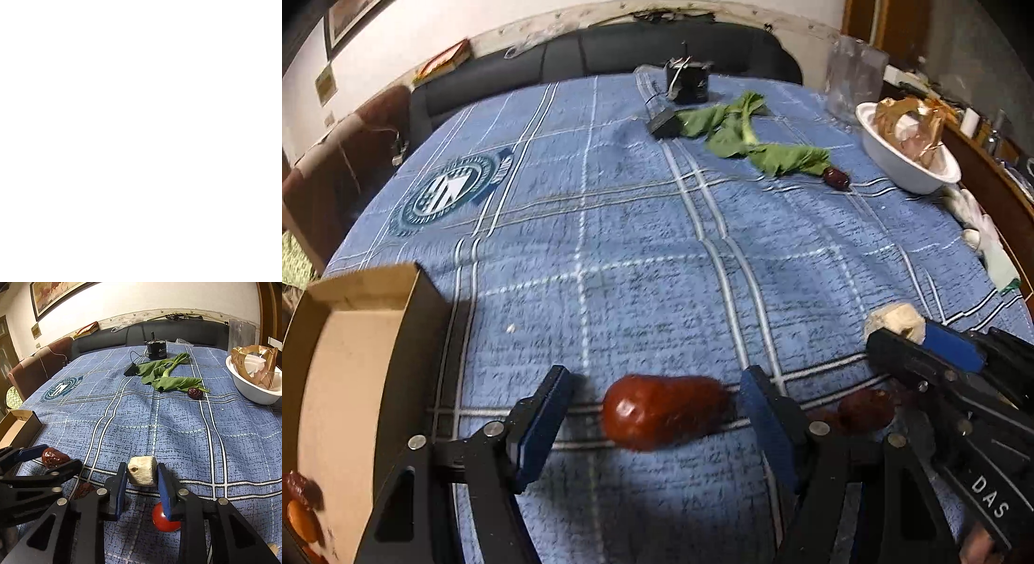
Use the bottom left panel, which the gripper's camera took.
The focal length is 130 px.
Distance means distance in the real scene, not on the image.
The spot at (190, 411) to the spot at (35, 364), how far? 167.5 centimetres
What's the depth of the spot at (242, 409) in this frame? 16.8 centimetres
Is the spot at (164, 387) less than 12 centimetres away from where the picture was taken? no
